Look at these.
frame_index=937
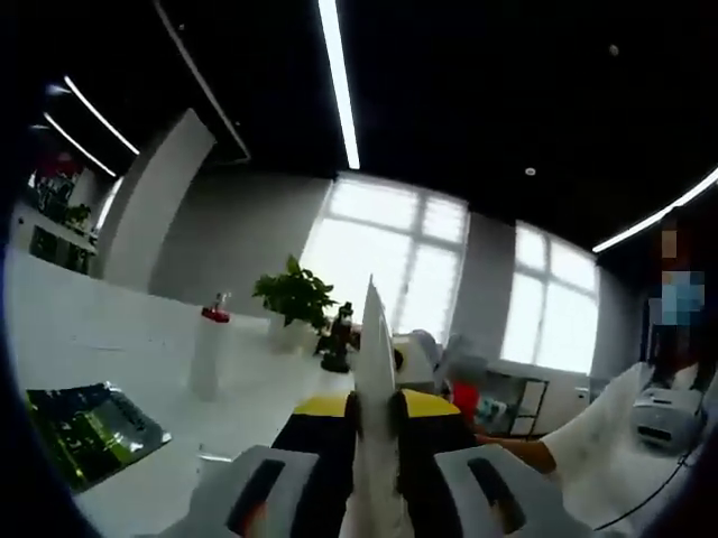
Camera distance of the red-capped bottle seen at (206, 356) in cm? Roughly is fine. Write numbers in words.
Twenty-seven centimetres.
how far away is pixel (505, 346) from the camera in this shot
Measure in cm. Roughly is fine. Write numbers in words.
Two hundred twenty-two centimetres.
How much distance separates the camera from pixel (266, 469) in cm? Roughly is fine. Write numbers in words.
Five centimetres.
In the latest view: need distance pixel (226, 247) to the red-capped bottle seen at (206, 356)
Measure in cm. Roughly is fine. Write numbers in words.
Two hundred eighty-two centimetres.
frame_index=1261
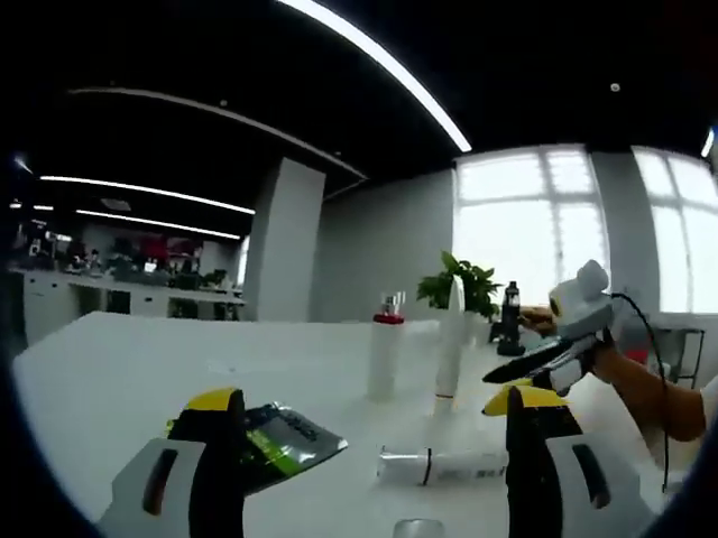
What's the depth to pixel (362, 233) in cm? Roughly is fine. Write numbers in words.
Three hundred thirty-four centimetres.
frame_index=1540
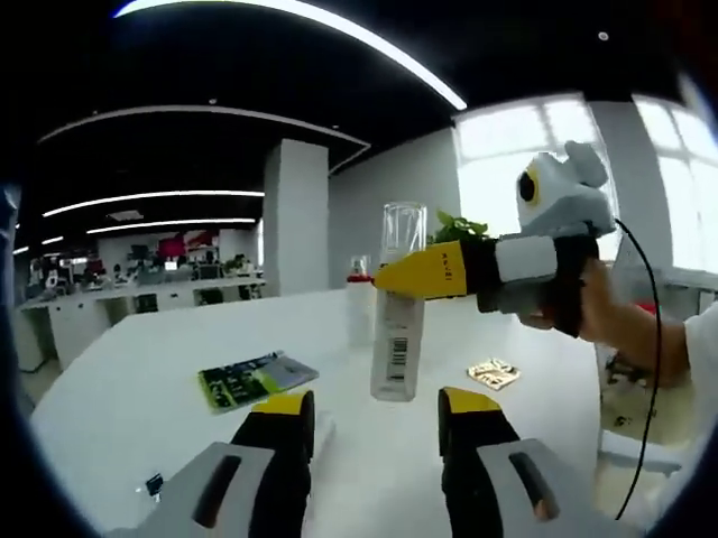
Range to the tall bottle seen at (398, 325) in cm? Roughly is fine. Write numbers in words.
Thirteen centimetres.
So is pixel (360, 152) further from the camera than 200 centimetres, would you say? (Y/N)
Y.
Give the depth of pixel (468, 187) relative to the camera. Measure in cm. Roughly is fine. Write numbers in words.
Two hundred twenty-three centimetres.
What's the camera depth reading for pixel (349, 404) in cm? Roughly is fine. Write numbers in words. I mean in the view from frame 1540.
Twenty-four centimetres.
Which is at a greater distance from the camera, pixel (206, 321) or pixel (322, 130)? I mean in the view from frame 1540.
Pixel (322, 130).
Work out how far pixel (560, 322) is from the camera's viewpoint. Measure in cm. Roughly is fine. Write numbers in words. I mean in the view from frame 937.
Two hundred twenty-two centimetres.
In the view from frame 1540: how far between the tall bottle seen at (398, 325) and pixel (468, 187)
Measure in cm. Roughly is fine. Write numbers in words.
Two hundred fifty-five centimetres.
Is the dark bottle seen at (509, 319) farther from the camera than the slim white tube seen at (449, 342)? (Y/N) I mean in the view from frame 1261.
Y.
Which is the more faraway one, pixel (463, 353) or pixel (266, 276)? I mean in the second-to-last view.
Pixel (266, 276).
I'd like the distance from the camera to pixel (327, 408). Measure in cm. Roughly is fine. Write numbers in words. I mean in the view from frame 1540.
Twenty-three centimetres.
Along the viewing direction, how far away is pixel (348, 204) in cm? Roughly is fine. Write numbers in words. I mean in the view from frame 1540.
Three hundred sixty-nine centimetres.
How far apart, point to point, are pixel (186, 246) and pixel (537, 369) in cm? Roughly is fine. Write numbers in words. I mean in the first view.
Four hundred seventy-nine centimetres.
